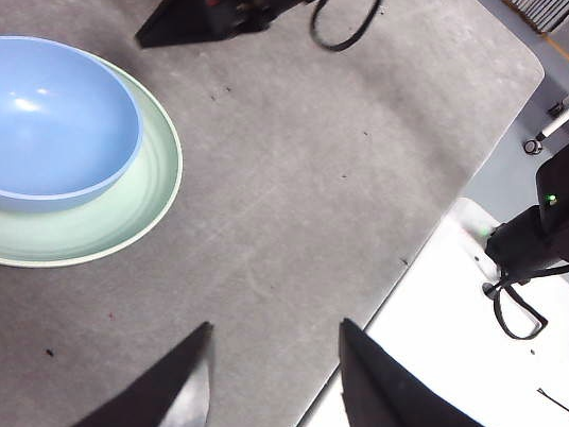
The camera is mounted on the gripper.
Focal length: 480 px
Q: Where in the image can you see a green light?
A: (x=552, y=199)
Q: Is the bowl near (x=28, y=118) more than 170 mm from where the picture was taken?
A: Yes.
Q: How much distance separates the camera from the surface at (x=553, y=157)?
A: About 457 mm.
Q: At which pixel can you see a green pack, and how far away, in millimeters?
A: There isn't a green pack in this view.
